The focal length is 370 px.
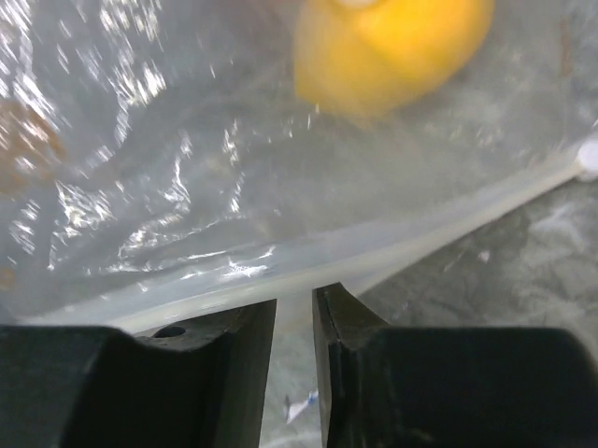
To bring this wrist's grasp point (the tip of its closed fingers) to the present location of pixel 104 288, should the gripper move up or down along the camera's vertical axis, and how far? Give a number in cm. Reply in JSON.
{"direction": "down", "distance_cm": 2.6}

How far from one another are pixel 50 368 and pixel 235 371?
0.165 feet

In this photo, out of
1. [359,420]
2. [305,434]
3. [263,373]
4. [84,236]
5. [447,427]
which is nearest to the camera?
[447,427]

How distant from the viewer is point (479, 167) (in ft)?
0.596

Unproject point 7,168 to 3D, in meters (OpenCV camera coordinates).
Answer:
(-0.210, -0.038, 0.255)

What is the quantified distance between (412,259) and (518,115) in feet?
0.285

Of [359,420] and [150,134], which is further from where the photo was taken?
[150,134]

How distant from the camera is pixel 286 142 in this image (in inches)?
8.00

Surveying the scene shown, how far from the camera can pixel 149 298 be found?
23.4 centimetres

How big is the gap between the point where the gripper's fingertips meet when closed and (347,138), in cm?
8.3

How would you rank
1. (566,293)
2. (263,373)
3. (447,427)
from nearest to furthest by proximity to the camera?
(447,427) → (263,373) → (566,293)

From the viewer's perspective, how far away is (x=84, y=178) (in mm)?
240

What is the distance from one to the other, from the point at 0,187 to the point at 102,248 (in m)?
0.095

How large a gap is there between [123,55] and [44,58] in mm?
64

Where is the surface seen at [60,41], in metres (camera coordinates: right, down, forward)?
(-0.160, -0.118, 0.237)

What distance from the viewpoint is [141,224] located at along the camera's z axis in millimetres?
230

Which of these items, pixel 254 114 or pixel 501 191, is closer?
pixel 501 191

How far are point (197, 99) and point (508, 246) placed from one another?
0.187 m

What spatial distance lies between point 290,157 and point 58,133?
0.163 meters

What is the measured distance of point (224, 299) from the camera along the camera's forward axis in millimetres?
99

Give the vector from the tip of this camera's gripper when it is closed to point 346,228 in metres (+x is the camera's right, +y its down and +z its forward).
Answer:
(0.027, -0.015, 0.049)

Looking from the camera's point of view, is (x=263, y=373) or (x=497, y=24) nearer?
(x=263, y=373)

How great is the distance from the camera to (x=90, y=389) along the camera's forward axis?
3.3cm

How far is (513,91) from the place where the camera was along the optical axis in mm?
176

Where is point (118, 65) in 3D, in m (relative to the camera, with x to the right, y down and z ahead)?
(-0.117, -0.097, 0.226)

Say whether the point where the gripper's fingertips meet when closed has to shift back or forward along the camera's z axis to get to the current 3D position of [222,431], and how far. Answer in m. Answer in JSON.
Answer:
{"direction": "back", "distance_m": 0.075}

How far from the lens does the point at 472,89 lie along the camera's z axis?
18.0 cm
